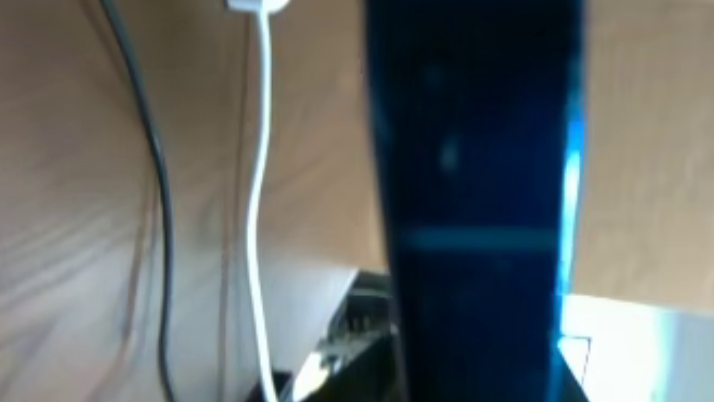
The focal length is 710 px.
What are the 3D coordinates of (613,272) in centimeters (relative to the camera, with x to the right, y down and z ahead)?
(34.5, 9.9, 92.1)

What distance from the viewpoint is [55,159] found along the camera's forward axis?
0.33 m

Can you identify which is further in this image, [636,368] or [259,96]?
[636,368]

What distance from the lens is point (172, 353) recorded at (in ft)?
1.55

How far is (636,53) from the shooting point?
810 mm

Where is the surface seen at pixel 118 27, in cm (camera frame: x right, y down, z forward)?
(-11.1, -8.3, 35.5)

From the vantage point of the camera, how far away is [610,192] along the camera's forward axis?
0.88 meters

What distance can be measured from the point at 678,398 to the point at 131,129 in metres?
3.51

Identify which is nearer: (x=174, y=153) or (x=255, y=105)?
(x=174, y=153)

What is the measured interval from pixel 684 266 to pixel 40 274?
2.595 ft

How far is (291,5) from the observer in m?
0.58

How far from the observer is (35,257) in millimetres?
332

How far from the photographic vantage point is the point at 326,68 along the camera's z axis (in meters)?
0.70

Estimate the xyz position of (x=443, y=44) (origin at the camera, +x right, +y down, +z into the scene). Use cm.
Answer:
(0.5, -1.0, 4.4)

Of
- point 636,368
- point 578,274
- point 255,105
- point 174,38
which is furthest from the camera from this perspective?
point 636,368

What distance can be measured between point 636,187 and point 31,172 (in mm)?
736

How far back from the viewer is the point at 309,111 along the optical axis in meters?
0.67

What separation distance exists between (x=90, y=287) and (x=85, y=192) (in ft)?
0.16

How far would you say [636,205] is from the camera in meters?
0.88

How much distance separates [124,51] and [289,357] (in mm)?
417

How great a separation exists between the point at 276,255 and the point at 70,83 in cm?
32.3

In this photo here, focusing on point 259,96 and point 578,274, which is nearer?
point 259,96

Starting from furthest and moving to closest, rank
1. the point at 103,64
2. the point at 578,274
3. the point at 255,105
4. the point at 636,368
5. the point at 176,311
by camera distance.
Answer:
1. the point at 636,368
2. the point at 578,274
3. the point at 255,105
4. the point at 176,311
5. the point at 103,64
